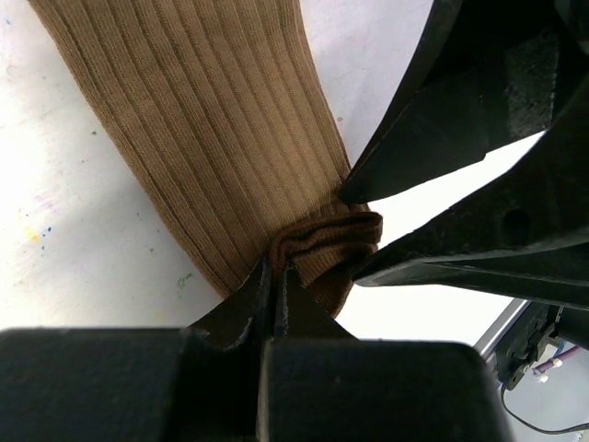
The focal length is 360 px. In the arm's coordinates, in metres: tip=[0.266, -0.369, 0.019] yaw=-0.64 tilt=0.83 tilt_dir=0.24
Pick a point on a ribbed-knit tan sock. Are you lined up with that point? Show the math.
Ribbed-knit tan sock: at (203, 87)
Spot straight below the gripper: (267, 259)
Error right in the image ≈ -0.026 m
Error up in the image ≈ 0.069 m
Image right, in the arm's axes = (cos(yaw), sin(yaw)) = (cos(-0.64), sin(-0.64)) = (0.802, -0.597)
Image up, in the arm's axes = (-sin(yaw), cos(yaw)) = (0.597, 0.802)
Move = error right × image right + error up × image up = -0.026 × (0.802, -0.597) + 0.069 × (0.597, 0.802) = (0.020, 0.071) m
Goal = tip + move = (0.266, -0.369) + (0.020, 0.071) = (0.286, -0.298) m
Length of the move = √(0.020² + 0.071²) = 0.074 m
Lined up (within 0.02 m)? 0.074 ≥ 0.02, so no
